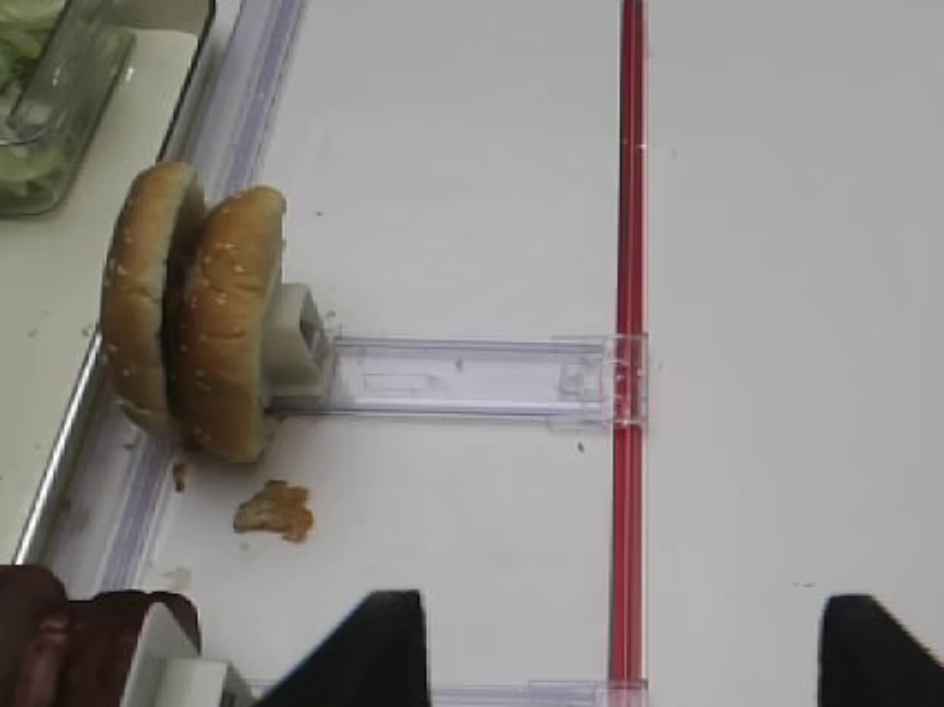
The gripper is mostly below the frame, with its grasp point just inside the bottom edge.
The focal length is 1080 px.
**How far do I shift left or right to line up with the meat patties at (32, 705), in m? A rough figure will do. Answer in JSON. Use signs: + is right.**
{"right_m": -0.15}

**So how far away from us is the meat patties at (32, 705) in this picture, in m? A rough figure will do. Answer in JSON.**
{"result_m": 0.27}

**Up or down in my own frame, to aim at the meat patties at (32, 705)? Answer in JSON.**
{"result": "down"}

